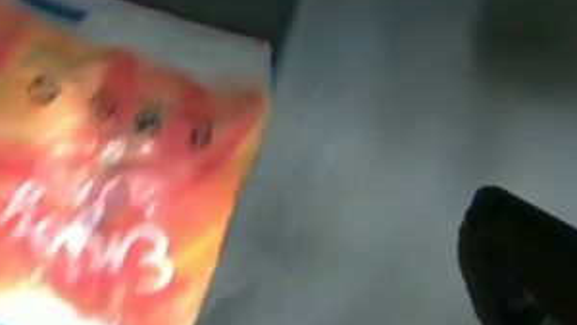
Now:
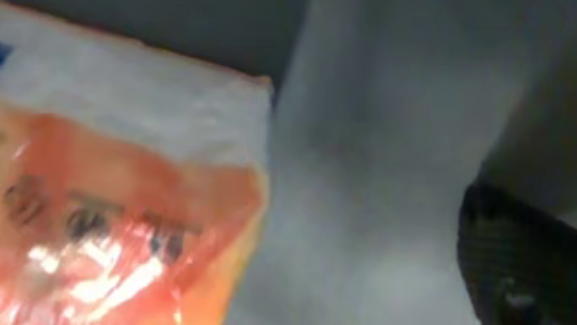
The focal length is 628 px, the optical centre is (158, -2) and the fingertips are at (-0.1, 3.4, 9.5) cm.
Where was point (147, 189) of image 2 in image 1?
[188, 98]
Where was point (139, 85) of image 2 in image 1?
[179, 37]
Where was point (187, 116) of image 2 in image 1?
[213, 55]
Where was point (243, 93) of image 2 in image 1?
[252, 47]
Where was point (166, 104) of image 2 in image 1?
[199, 48]
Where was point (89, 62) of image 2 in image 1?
[143, 21]
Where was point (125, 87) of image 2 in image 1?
[169, 37]
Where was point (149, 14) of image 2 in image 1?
[181, 3]
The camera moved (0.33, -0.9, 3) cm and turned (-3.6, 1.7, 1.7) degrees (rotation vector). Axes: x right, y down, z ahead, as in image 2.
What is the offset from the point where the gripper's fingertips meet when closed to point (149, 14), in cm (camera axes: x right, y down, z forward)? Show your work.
In image 1: (181, 3)
Lens distortion: small
With the camera's turn undone = (181, 3) rotated by (3.6, -1.7, -1.7) degrees = (162, -37)
Parallax in y = -37 - 14 = -51 px
Pixels from centre = -37 - (-2) = -35 px
Depth = (focal length · move down - pixels from centre · move ahead) / parallax = (628 · (-0.9) - (-35) · 3) / (-51) = (-565.2 - (-105)) / (-51) = -460.2 / (-51) = 9.0 cm
Right of the camera = (x - centre x) · depth / focal length = (149 - 158) · 9.0 / 628 = -0.1 cm
Down from the camera = (y - centre y) · depth / focal length = (14 - (-2)) · 9.0 / 628 = 0.2 cm
From the fingertips = (right, down, depth) - fingertips = (-0.1, 0.2, 9.0) - (-0.1, 3.4, 9.5) = (0.0, -3.2, -0.5) cm
Between the fingers? no
